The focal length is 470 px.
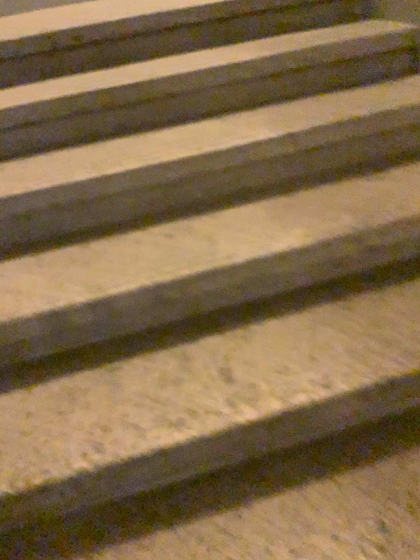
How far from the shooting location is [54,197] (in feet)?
4.25

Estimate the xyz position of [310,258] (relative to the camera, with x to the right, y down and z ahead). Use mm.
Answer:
(257, -40, 1196)

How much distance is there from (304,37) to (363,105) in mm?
404

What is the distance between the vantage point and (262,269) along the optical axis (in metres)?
1.15

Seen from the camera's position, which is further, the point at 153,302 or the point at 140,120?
the point at 140,120

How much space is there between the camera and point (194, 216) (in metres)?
1.33

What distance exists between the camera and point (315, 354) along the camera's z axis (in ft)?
3.37

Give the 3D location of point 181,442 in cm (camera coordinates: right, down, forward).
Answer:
(-5, 32, 90)

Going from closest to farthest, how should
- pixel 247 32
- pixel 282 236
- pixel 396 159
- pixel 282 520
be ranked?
1. pixel 282 520
2. pixel 282 236
3. pixel 396 159
4. pixel 247 32

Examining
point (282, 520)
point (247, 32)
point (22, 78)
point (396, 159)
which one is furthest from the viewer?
point (247, 32)

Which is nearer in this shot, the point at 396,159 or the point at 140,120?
the point at 396,159

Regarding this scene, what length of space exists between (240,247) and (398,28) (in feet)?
3.50

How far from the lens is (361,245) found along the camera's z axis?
1.23 meters

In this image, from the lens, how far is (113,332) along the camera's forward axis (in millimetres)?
1162

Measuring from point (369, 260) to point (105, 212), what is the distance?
2.43ft

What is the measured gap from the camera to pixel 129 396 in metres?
1.00

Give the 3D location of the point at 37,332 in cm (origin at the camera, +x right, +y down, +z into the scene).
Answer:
(-40, 14, 111)

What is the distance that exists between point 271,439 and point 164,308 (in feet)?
1.27

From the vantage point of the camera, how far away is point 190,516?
0.91m

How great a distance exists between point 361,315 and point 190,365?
42 centimetres

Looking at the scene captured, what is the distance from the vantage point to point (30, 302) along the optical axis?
3.51ft

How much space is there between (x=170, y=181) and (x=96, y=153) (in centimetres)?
25
